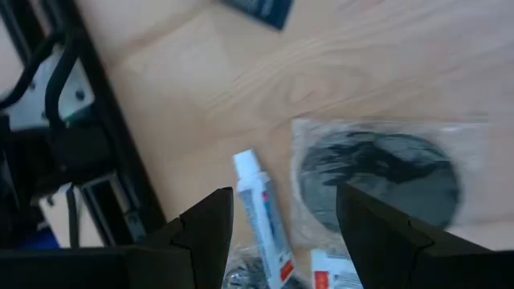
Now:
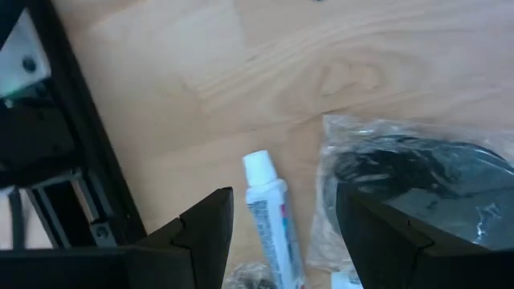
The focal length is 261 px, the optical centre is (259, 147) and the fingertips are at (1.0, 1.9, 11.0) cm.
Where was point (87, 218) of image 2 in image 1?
[122, 210]
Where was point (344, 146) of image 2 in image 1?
[309, 142]
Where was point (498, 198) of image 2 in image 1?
[435, 179]
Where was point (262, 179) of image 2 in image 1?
[248, 172]
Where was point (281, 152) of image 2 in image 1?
[263, 150]
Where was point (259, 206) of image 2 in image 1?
[247, 193]
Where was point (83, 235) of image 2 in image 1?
[119, 224]
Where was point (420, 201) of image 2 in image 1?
[375, 185]
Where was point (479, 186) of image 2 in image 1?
[418, 170]
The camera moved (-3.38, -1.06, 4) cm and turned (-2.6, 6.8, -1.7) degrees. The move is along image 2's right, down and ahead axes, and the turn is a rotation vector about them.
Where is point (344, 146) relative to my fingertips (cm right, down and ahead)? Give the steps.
Same point in image 1: (309, 142)
Lens distortion: small
With the camera's turn undone = (309, 142) rotated by (2.6, -6.8, 1.7) degrees = (278, 131)
Parallax in x = 278 - 344 = -66 px
Pixels from centre = 278 - 259 = 19 px
Depth = (focal length * move right - pixels from centre * move ahead) / parallax = (261 * (-3.38) - 19 * 4) / (-66) = (-882.18 - 76) / (-66) = -958.18 / (-66) = 14.5 cm
Right of the camera = (x - centre x) * depth / focal length = (344 - 259) * 14.5 / 261 = 4.7 cm
Down from the camera = (y - centre y) * depth / focal length = (146 - 147) * 14.5 / 261 = -0.1 cm
Offset = (right, down, depth) - fingertips = (4.7, -0.1, 14.5) - (1.0, 1.9, 11.0) = (3.7, -2.0, 3.5) cm
Between the fingers? no
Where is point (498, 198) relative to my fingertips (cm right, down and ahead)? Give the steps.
Same point in image 1: (435, 179)
Lens distortion: small
With the camera's turn undone = (435, 179) rotated by (2.6, -6.8, 1.7) degrees = (392, 170)
Parallax in x = 392 - 498 = -106 px
Pixels from centre = 392 - 259 = 133 px
Depth = (focal length * move right - pixels from centre * move ahead) / parallax = (261 * (-3.38) - 133 * 4) / (-106) = (-882.18 - 532) / (-106) = -1414.18 / (-106) = 13.3 cm
Right of the camera: about 12.4 cm
Down from the camera: about 2.7 cm
Offset = (right, down, depth) - fingertips = (12.4, 2.7, 13.3) - (1.0, 1.9, 11.0) = (11.4, 0.8, 2.3) cm
Between the fingers? no
